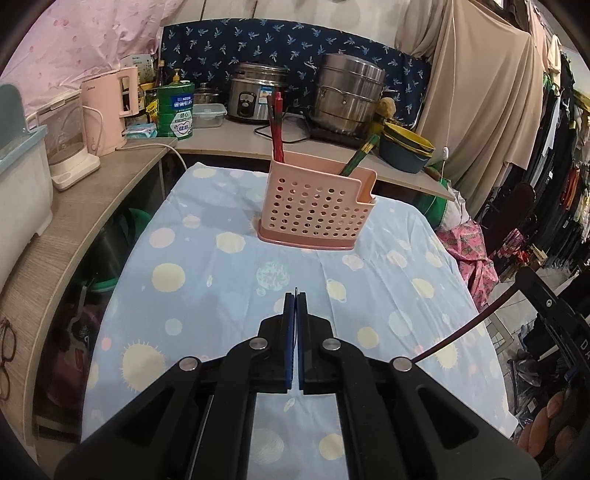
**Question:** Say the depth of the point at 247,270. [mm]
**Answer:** 336 mm

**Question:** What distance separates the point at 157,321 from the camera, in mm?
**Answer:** 241 mm

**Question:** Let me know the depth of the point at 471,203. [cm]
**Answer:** 108.0 cm

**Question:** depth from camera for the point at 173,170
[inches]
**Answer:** 27.9 in

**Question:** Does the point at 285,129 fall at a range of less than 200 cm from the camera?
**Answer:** Yes

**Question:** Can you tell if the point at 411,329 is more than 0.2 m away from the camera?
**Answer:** Yes

